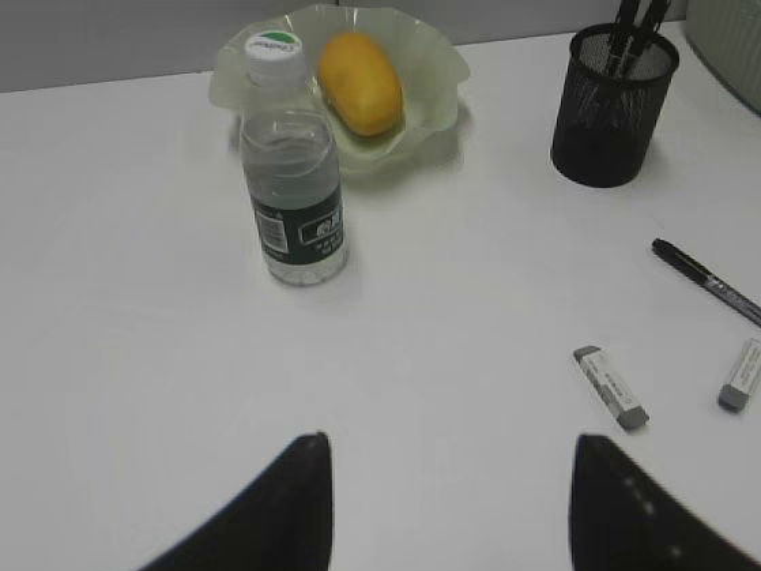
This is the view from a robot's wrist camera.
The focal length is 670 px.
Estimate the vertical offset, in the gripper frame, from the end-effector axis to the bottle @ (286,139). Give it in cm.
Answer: up: 2.3
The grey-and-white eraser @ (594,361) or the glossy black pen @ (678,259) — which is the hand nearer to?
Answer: grey-and-white eraser
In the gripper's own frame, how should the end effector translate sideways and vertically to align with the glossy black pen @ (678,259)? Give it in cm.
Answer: right: 17.3; down: 7.3
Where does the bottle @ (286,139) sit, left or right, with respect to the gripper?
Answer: left
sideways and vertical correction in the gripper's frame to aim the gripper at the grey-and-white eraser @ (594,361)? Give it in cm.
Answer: right: 9.8; down: 11.6
